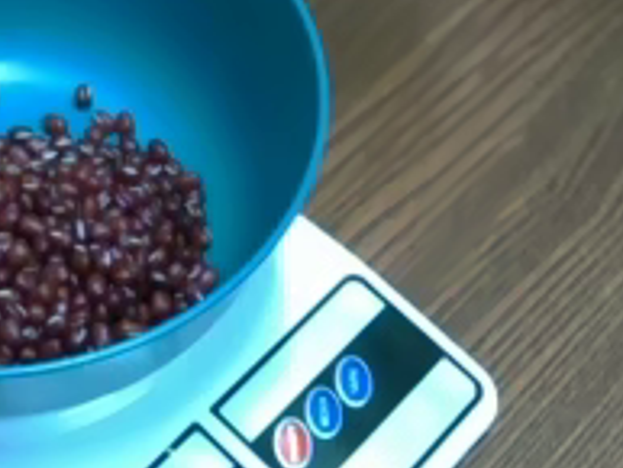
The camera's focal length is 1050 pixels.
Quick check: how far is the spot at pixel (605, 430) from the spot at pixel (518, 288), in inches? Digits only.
2.2
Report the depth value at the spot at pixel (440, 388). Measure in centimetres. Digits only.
32.8
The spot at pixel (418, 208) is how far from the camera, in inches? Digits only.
15.2
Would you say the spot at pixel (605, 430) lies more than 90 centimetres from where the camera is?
no
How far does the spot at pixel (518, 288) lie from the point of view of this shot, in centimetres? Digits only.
37.4
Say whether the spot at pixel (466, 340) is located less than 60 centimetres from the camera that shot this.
yes
